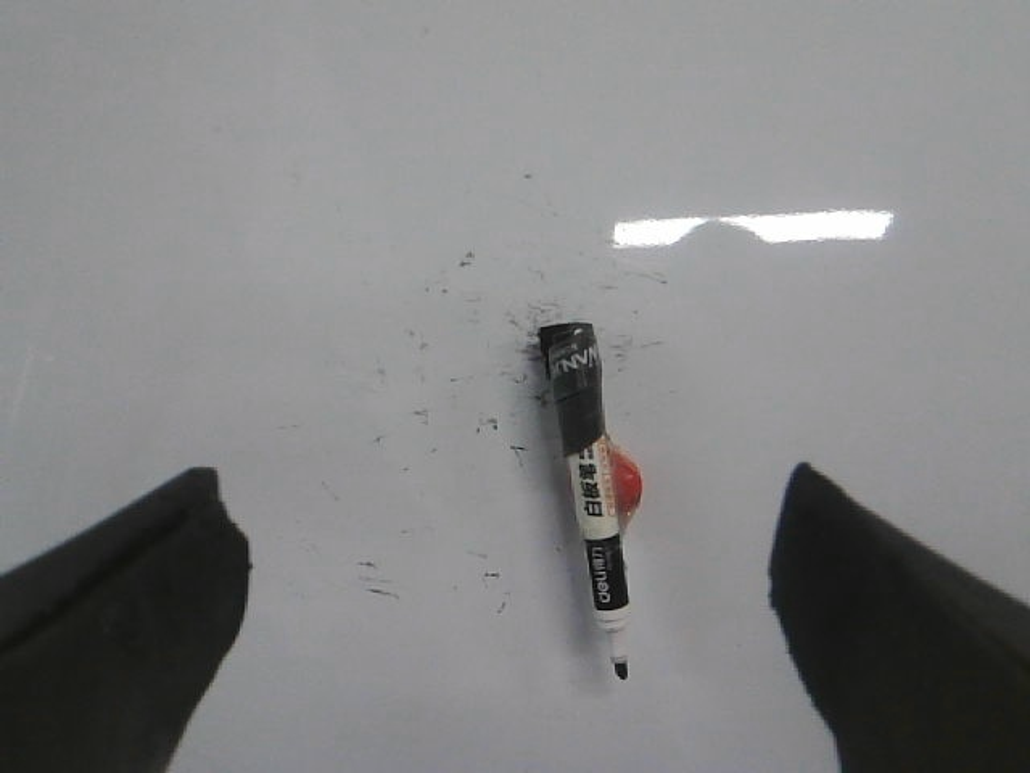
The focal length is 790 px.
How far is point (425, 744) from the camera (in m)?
0.333
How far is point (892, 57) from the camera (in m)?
0.303
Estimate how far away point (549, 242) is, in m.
0.316
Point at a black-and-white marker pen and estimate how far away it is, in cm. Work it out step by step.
Position in the image: (591, 485)
Edges: (565, 324), (626, 676)
Size in the image = √((626 - 565)² + (676 - 324)²) = 357 px
True size ≈ 14.2 cm
Depth = focal length × true size / size in the image = 790 × 14.2 / 357 = 31.4 cm
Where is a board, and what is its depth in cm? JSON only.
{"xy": [292, 194], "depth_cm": 32.0}
